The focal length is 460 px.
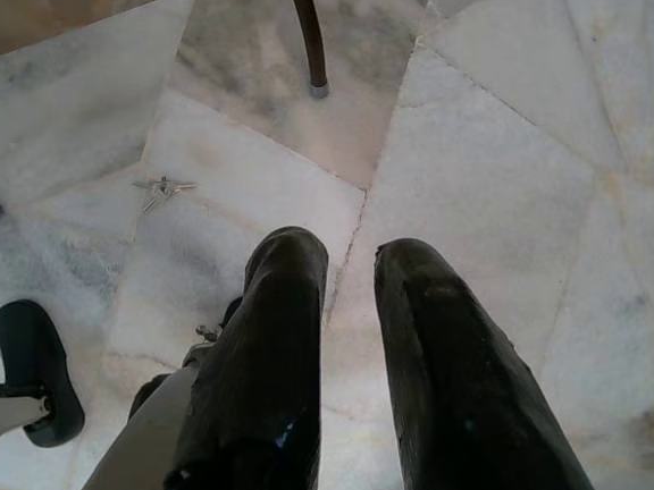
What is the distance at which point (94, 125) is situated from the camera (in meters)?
0.628

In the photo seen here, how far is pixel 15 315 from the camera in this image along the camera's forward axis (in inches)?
24.01

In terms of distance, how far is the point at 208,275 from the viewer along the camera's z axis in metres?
0.646

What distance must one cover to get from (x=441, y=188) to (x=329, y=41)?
0.270 m

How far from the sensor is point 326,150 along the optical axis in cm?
66.0

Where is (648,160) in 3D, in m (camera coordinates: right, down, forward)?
(0.500, -0.132, 0.717)

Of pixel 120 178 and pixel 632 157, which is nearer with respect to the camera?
pixel 120 178

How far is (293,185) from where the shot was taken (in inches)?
25.83

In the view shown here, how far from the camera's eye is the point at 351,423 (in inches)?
26.52

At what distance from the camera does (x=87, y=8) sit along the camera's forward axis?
361 mm

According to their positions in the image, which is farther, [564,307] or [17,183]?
[564,307]

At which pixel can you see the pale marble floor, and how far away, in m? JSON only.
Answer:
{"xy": [500, 133], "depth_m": 0.688}

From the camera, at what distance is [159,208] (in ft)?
2.092

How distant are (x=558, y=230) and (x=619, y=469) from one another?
0.378 m

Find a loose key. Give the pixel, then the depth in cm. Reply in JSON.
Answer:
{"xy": [161, 189], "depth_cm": 63.8}

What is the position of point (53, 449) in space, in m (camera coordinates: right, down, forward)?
(-0.379, 0.284, 0.632)

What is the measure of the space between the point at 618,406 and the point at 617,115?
0.450 metres

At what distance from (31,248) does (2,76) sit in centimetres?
24.3
